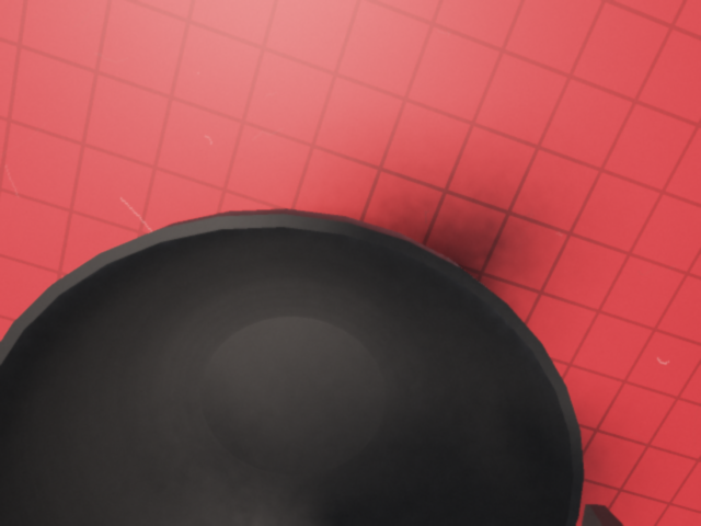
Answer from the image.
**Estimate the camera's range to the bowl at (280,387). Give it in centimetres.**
20.2

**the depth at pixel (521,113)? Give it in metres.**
0.175

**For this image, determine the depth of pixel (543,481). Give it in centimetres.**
17.0

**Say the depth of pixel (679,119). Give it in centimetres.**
17.7

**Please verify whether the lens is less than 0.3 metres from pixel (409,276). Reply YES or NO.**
YES

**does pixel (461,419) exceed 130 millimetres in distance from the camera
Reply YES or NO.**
YES

